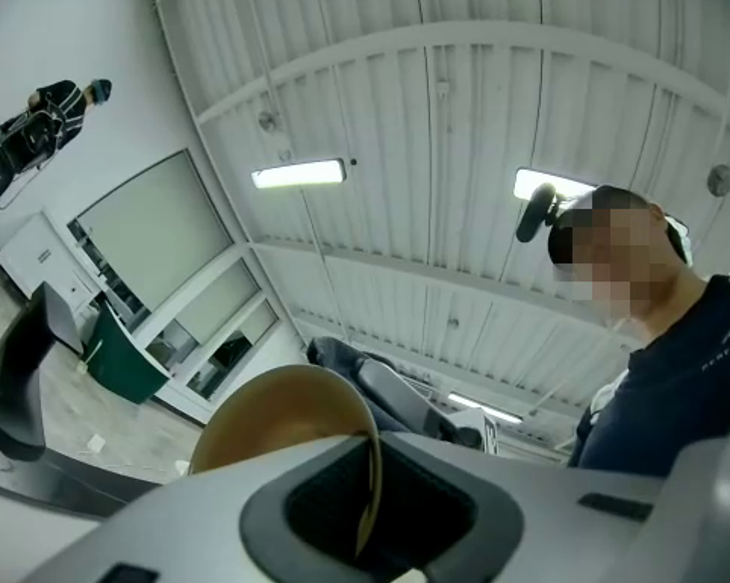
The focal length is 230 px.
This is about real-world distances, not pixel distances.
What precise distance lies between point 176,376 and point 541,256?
484.9 centimetres

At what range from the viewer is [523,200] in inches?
58.40

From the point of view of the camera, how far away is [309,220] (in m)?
2.425

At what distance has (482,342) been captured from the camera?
2646 mm

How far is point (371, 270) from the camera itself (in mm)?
2570

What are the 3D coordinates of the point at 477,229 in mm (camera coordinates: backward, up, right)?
(-1838, 547, 955)

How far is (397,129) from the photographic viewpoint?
1625 mm

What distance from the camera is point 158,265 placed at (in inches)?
97.14

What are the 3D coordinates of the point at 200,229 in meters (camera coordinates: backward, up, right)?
(-2.925, 0.964, -2.380)

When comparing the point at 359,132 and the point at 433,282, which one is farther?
the point at 433,282

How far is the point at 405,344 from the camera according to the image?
3.535m

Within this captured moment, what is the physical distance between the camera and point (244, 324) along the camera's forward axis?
3.934 metres

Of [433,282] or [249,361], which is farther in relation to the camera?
[249,361]

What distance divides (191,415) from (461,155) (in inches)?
190.66

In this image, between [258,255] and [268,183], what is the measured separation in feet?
5.578

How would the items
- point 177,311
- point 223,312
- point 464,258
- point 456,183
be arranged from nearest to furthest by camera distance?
point 456,183
point 464,258
point 177,311
point 223,312

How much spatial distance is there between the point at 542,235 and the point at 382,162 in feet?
4.729

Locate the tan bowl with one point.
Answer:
(276,418)
